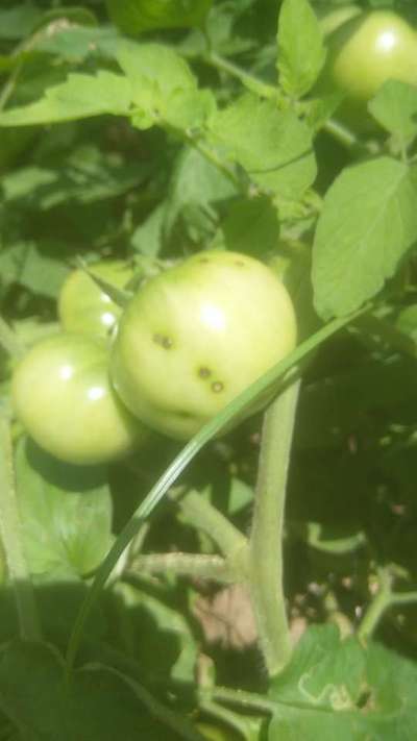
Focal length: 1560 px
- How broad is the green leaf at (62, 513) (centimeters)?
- 3.5 cm
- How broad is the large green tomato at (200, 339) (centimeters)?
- 6.4 cm
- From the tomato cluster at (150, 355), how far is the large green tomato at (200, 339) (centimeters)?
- 1.7 cm
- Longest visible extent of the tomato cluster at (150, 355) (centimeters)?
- 9.8 cm
